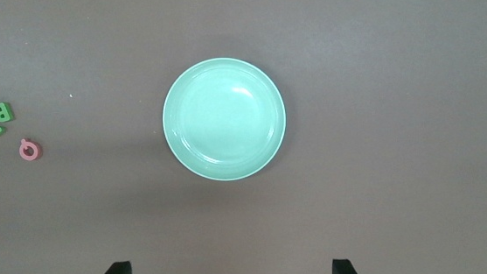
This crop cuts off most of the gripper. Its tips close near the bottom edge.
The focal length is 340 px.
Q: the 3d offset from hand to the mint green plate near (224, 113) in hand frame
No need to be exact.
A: 0.04 m left / 0.06 m up / 0.41 m forward
